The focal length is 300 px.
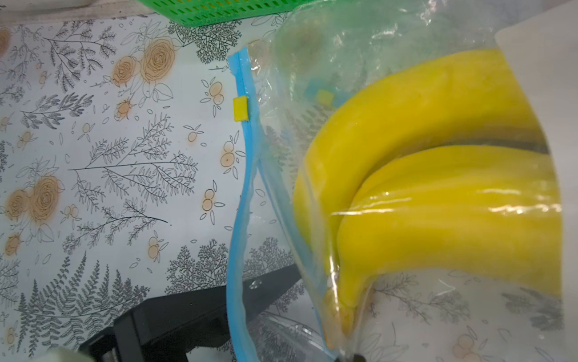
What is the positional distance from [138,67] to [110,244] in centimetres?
15.6

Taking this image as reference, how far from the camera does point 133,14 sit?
34.4 centimetres

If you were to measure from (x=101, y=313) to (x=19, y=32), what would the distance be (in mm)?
338

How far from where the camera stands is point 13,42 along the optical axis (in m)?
0.428

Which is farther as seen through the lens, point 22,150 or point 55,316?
point 22,150

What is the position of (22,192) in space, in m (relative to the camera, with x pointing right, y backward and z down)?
(-0.267, -0.364, 0.013)

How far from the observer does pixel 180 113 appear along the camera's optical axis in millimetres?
289

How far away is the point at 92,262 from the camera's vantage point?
0.298 metres

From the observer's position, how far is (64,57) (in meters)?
0.381

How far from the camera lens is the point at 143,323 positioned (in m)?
0.143

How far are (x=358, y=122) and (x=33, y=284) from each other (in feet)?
1.156

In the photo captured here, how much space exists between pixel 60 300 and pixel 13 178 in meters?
0.148

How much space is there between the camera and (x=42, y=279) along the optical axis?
1.061ft

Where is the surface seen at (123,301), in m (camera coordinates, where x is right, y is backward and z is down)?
(-0.134, -0.273, 0.094)

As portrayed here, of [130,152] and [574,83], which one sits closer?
[574,83]

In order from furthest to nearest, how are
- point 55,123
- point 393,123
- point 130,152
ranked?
point 55,123 > point 130,152 > point 393,123

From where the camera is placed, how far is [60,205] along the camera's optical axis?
333 mm
